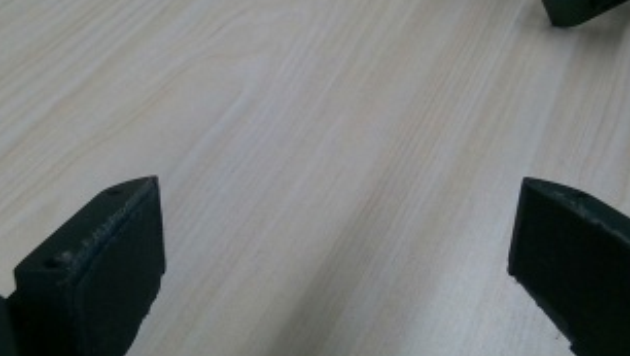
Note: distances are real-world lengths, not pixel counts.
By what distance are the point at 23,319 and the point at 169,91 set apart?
145 mm

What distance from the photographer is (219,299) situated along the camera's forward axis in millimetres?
155

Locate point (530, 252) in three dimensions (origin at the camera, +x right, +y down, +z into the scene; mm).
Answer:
(42, 15, 89)

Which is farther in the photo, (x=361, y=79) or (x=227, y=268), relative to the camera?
(x=361, y=79)

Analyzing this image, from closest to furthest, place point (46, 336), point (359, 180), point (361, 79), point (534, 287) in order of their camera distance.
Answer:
1. point (46, 336)
2. point (534, 287)
3. point (359, 180)
4. point (361, 79)

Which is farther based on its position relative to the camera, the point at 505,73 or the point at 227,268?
the point at 505,73

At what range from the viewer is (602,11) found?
0.223 metres

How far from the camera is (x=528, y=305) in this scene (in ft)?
0.549

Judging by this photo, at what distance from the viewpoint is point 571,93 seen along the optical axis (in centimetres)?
21.9

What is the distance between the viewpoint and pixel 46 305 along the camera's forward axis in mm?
61

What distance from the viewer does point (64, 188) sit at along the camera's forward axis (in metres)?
0.167

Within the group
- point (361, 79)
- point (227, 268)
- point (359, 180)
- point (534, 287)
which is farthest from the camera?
point (361, 79)

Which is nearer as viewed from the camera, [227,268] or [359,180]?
[227,268]

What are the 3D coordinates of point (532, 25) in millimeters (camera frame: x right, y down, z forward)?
(114, -81, 238)

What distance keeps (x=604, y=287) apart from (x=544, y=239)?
1.4cm

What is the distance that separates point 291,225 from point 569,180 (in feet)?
0.400

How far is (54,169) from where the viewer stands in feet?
0.557

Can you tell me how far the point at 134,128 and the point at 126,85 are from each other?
0.023 m

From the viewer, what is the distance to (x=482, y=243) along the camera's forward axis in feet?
0.579

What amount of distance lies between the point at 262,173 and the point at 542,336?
119 mm

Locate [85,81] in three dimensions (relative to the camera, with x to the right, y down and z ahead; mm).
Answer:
(-100, -42, 190)

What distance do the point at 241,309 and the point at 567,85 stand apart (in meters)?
0.186

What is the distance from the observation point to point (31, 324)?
2.42 inches
